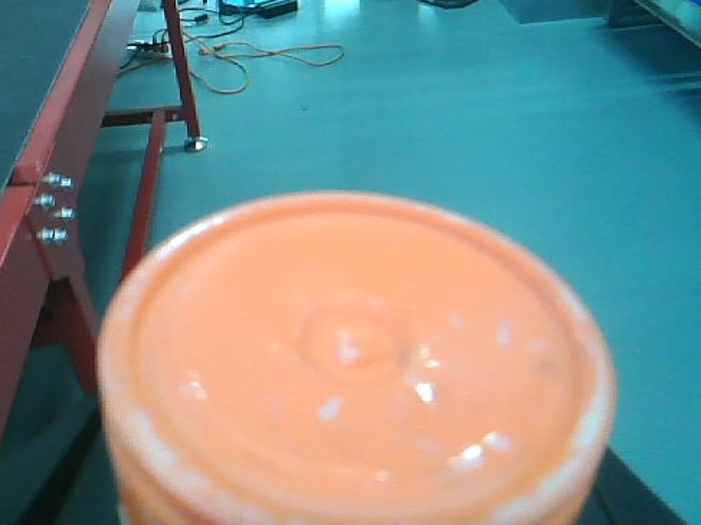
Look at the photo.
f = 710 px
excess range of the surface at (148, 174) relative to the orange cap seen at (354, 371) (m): 1.8
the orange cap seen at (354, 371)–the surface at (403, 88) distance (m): 2.5
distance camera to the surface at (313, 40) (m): 2.8
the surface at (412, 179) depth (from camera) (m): 2.1
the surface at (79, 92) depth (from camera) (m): 0.9
